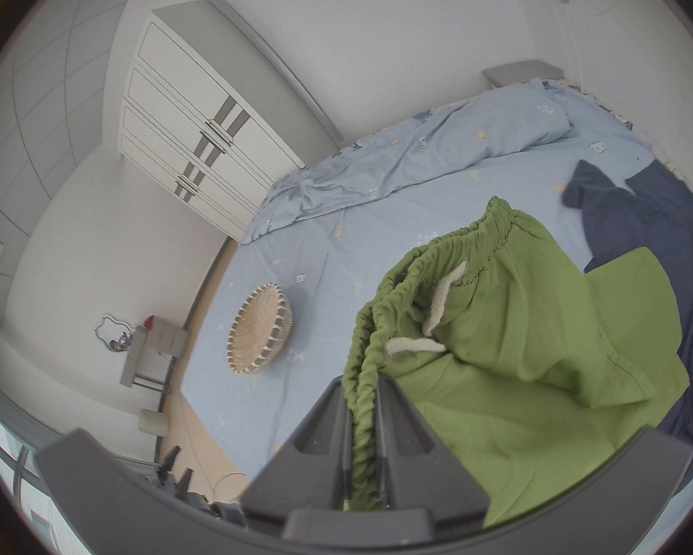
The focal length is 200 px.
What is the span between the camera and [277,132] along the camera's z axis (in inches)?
41.15

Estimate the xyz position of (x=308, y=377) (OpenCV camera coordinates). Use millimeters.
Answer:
(-90, 231, 447)

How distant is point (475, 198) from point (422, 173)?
0.617ft

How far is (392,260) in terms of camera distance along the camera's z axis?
46.7cm

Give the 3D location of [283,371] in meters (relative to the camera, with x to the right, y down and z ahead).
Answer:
(-0.167, 0.243, 0.498)

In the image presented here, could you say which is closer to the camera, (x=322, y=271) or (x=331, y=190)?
(x=322, y=271)

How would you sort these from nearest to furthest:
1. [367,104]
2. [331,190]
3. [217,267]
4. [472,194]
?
[472,194]
[331,190]
[367,104]
[217,267]

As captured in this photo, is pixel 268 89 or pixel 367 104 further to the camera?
pixel 367 104

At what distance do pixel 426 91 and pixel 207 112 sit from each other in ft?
4.67

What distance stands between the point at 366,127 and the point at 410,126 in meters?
0.94

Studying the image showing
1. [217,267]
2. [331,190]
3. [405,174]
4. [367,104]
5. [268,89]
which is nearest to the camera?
[405,174]

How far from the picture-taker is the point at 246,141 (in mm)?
1099

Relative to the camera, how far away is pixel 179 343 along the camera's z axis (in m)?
2.45

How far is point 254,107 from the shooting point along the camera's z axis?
0.91 m

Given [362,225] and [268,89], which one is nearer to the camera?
[362,225]

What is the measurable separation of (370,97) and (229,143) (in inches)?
40.17

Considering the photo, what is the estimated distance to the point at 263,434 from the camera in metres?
0.43

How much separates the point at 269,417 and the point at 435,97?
182.6cm

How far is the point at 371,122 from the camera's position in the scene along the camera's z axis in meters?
1.30

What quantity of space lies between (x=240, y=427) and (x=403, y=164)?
36.42 inches

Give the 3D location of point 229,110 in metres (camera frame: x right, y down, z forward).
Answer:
(-0.713, -0.983, 0.905)

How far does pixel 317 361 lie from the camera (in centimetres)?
45.4

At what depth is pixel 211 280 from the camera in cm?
316.1
